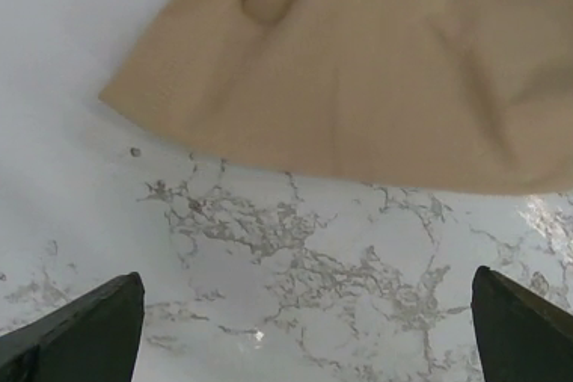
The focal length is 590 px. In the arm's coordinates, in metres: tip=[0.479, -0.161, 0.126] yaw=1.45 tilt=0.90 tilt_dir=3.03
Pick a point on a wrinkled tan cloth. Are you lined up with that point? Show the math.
Wrinkled tan cloth: pixel (495, 21)
Going straight down, the gripper lands at: (311, 260)
Error right in the picture ~ 0.081 m
Error up in the picture ~ 0.105 m
Picture right, in the arm's axes = (cos(yaw), sin(yaw)) = (cos(1.45), sin(1.45)) = (0.121, 0.993)
Picture up, in the arm's axes = (-sin(yaw), cos(yaw)) = (-0.993, 0.121)
Move = error right * picture right + error up * picture up = 0.081 * (0.121, 0.993) + 0.105 * (-0.993, 0.121) = (-0.094, 0.093) m
New position = tip + move = (0.479, -0.161) + (-0.094, 0.093) = (0.385, -0.068) m
Length of the move = sqrt((-0.094)**2 + 0.093**2) = 0.132 m
Lined up (within 0.02 m)? 0.132 >= 0.02, so no
